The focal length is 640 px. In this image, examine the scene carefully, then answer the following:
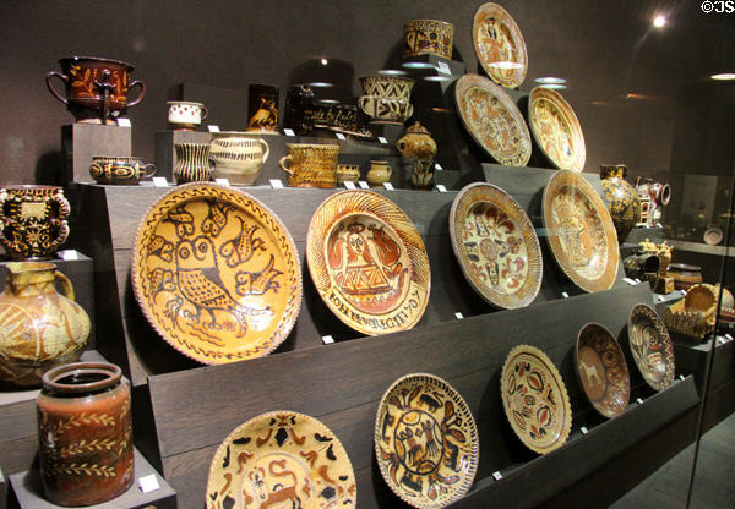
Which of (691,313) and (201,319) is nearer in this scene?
(201,319)

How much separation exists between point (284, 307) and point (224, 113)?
94cm

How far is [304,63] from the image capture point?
8.73 ft

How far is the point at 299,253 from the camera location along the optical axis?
1.95m

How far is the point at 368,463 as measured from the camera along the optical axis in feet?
5.86

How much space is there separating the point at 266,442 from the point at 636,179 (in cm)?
221

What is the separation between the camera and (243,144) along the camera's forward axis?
6.16 ft

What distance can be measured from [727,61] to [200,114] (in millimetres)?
1481

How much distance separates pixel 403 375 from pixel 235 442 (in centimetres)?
59

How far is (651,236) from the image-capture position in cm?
359

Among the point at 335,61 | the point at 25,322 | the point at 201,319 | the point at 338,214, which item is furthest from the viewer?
the point at 335,61

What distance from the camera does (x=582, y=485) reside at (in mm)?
2316

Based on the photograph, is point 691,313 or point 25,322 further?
point 691,313

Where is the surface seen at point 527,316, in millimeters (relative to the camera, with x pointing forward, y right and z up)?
(2357, 590, -228)

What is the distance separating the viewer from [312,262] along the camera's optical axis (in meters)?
1.92

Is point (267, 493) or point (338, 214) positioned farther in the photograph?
point (338, 214)

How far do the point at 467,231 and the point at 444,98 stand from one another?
661 millimetres

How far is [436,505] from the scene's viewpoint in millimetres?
1791

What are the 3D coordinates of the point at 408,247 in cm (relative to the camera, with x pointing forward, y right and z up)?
(222, 14, 2)

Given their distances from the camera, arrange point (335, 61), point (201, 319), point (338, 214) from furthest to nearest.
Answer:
point (335, 61) → point (338, 214) → point (201, 319)

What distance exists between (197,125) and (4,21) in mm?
634

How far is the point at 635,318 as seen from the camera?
283 cm

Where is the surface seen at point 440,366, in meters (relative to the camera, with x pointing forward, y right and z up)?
(2.02, 0.23, -0.35)
